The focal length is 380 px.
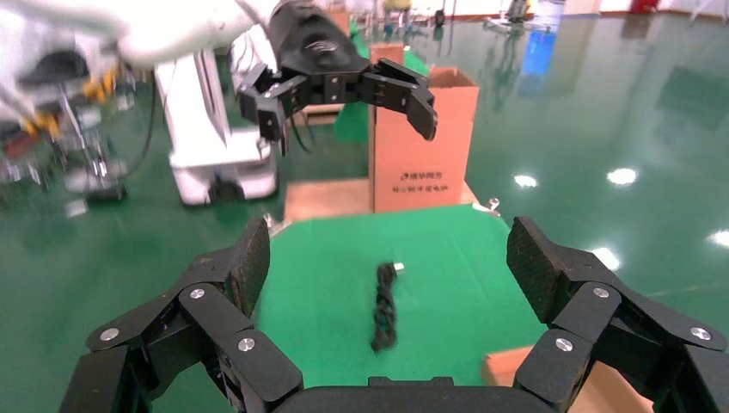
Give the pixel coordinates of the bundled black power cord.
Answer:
(385, 305)

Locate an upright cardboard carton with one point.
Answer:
(423, 145)

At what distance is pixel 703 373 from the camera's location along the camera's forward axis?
8.0 centimetres
